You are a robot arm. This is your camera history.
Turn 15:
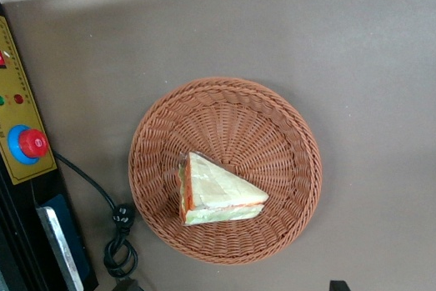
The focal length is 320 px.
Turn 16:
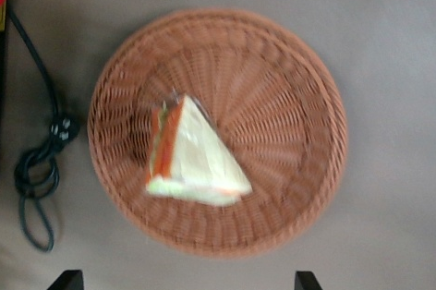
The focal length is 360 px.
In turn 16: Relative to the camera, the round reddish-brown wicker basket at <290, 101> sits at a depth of 41.7 centimetres.
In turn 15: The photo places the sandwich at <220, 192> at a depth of 46.4 centimetres.
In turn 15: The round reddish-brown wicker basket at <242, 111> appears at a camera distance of 50.0 centimetres.
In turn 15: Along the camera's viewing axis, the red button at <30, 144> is 43.9 centimetres out.
